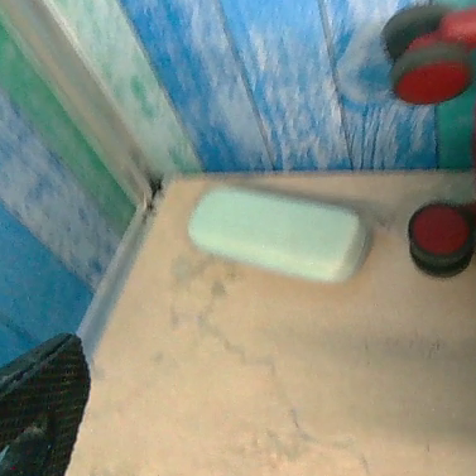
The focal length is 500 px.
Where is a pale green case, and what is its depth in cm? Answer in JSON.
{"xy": [278, 234], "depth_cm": 46.3}
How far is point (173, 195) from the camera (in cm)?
59.1
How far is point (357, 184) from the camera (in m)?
0.537
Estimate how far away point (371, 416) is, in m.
0.379
